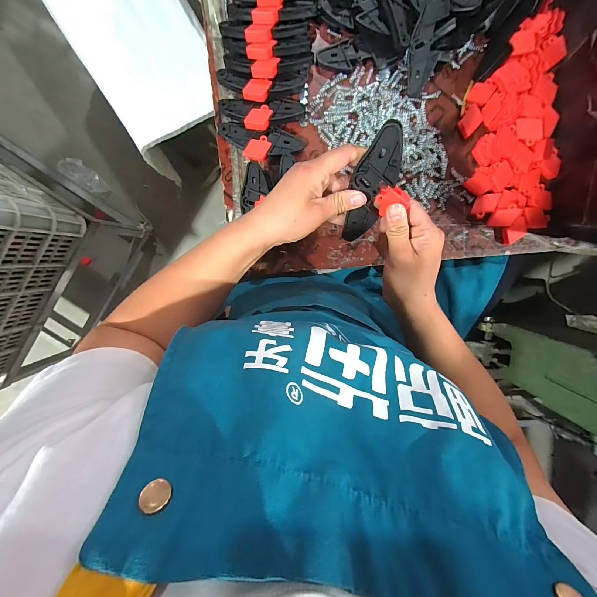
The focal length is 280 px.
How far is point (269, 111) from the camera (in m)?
0.406
